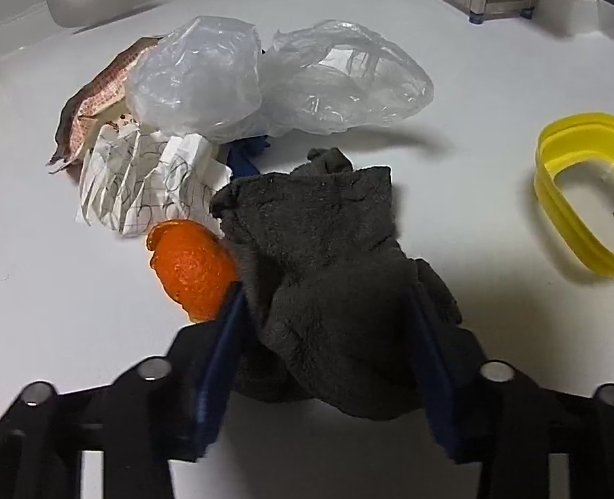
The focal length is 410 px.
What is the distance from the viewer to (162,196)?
0.154 metres

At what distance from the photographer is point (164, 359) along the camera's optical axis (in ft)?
0.280

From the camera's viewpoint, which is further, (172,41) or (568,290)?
(568,290)

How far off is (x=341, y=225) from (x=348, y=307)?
0.035 meters

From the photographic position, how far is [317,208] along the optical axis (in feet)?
0.468

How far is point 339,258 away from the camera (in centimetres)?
13.6

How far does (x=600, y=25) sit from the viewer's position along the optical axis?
287mm

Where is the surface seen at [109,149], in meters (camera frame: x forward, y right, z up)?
(0.152, -0.082, 0.039)

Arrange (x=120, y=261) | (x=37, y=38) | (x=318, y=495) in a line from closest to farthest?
(x=318, y=495) < (x=120, y=261) < (x=37, y=38)

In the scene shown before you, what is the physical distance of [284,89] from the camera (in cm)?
14.9

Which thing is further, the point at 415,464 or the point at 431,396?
the point at 415,464

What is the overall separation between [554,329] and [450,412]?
0.323ft

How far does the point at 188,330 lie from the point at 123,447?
4.0cm

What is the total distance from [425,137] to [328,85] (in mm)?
86

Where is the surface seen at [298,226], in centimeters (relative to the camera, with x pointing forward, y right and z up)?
(14.1, -0.3, 0.8)

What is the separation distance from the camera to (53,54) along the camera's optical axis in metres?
0.324

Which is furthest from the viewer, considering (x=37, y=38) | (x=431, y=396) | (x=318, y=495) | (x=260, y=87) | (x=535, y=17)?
(x=37, y=38)

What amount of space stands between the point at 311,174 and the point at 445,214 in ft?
0.233

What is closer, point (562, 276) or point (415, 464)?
point (415, 464)

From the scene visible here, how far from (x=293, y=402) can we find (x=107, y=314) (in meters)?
0.087

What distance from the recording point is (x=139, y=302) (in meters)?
0.164

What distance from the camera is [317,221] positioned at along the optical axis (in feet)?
0.463

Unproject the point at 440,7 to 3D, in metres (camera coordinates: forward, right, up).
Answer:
(0.321, 0.125, 0.224)
